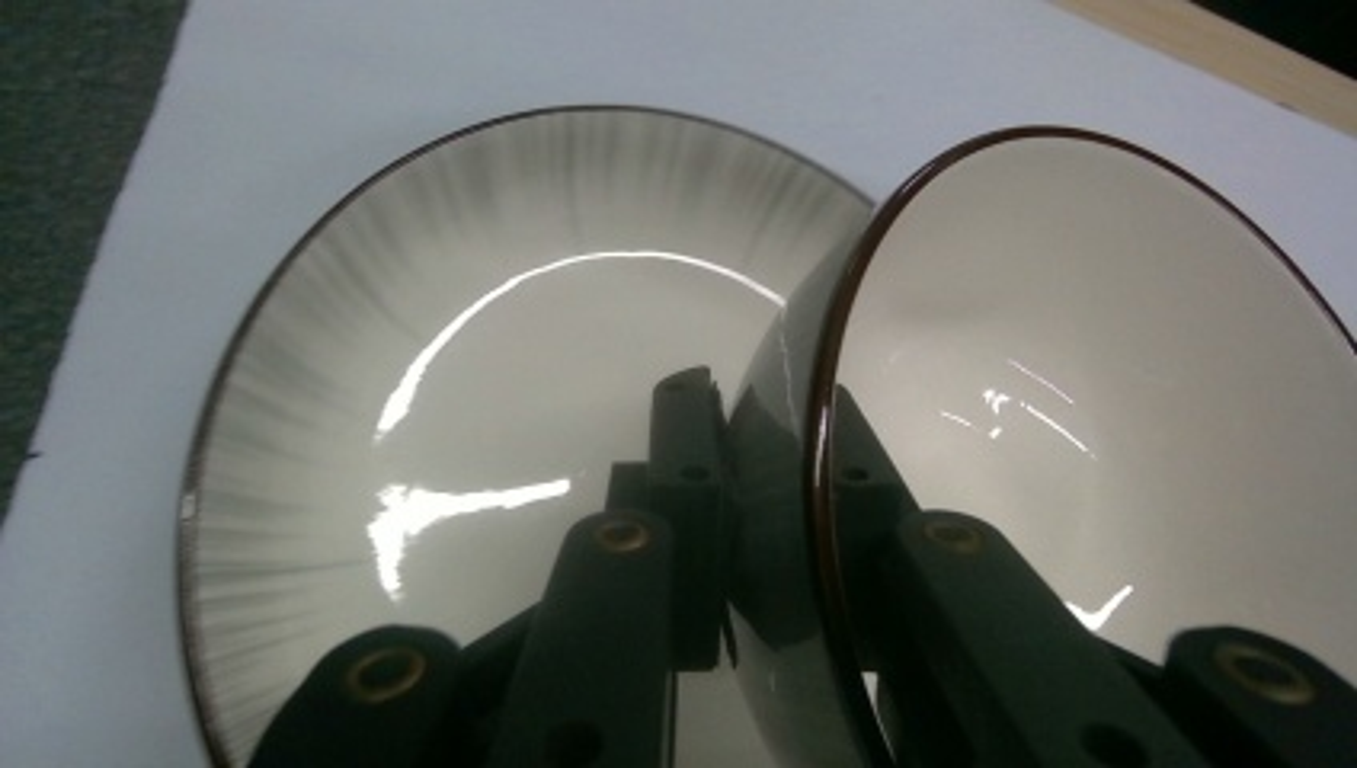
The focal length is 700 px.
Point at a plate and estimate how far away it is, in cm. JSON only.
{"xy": [568, 257], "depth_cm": 16.9}
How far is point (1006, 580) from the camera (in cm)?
6.3
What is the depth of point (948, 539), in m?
0.070
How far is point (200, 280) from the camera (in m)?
0.149
